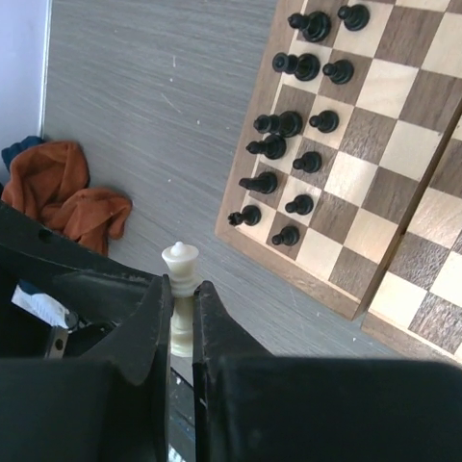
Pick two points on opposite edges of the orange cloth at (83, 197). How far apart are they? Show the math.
True size ≈ 16.7 cm
Edge pixels: (14, 158), (125, 221)
Size in pixels = √((125 - 14)² + (221 - 158)²) = 128 px
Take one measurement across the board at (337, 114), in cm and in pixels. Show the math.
True size ≈ 13.9 cm
Edge pixels: (258, 76), (432, 160)
Size in pixels = √((432 - 258)² + (160 - 76)²) = 193 px
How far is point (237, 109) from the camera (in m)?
0.37
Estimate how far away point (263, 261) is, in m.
0.35
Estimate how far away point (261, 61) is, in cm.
34.6
